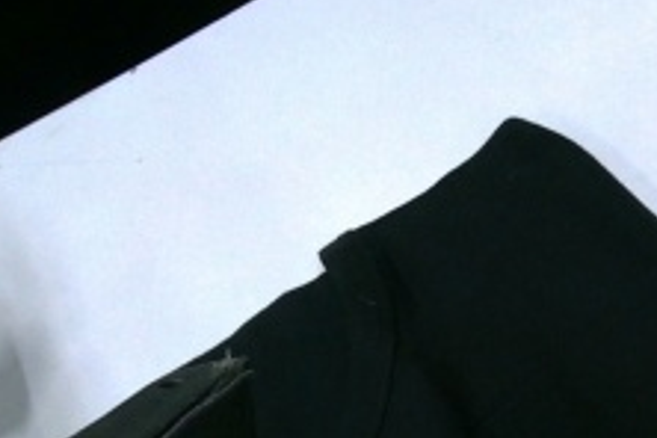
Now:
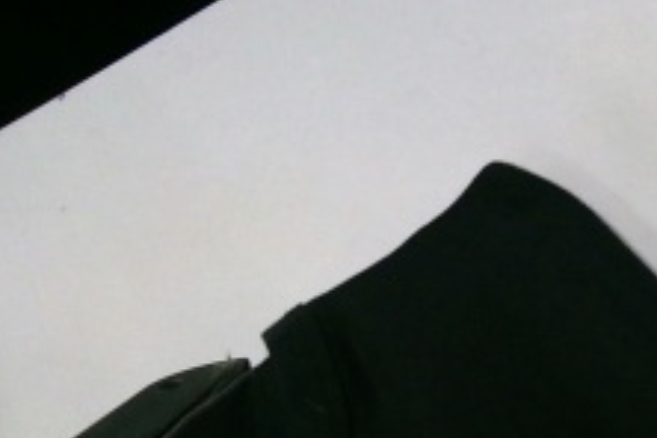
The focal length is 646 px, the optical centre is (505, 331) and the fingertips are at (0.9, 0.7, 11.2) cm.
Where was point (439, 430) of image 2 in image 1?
[468, 322]
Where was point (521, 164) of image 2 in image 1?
[534, 120]
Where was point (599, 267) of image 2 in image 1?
[598, 200]
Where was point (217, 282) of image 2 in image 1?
[277, 216]
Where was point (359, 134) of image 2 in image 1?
[395, 99]
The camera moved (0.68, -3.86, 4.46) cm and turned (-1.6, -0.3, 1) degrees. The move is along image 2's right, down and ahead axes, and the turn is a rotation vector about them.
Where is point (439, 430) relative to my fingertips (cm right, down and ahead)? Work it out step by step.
Same point in image 1: (468, 322)
Lens distortion: small
Corrected for the turn = (468, 322) rotated by (1.6, 0.3, -1) degrees = (471, 305)
Shift in y = 305 - 430 = -125 px
Pixels from centre = 305 - 331 = -26 px
Depth = (focal length · move down - pixels from centre · move ahead) / shift = (646 · (-3.86) - (-26) · 4.46) / (-125) = (-2493.56 - (-115.96)) / (-125) = -2377.6 / (-125) = 19.0 cm
Right of the camera = (x - centre x) · depth / focal length = (439 - 505) · 19.0 / 646 = -1.9 cm
Down from the camera = (y - centre y) · depth / focal length = (430 - 331) · 19.0 / 646 = 2.9 cm
From the fingertips = (right, down, depth) - fingertips = (-1.9, 2.9, 19.0) - (0.9, 0.7, 11.2) = (-2.8, 2.2, 7.8) cm
Between the fingers? no
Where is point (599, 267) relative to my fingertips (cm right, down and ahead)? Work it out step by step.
Same point in image 1: (598, 200)
Lens distortion: small
Corrected for the turn = (598, 200) rotated by (1.6, 0.3, -1) degrees = (600, 179)
Shift in y = 179 - 267 = -88 px
Pixels from centre = 179 - 331 = -152 px
Depth = (focal length · move down - pixels from centre · move ahead) / shift = (646 · (-3.86) - (-152) · 4.46) / (-88) = (-2493.56 - (-677.92)) / (-88) = -1815.64 / (-88) = 20.6 cm
Right of the camera = (x - centre x) · depth / focal length = (599 - 505) · 20.6 / 646 = 3.0 cm
Down from the camera = (y - centre y) · depth / focal length = (267 - 331) · 20.6 / 646 = -2.0 cm
From the fingertips = (right, down, depth) - fingertips = (3.0, -2.0, 20.6) - (0.9, 0.7, 11.2) = (2.1, -2.7, 9.4) cm
Between the fingers? no
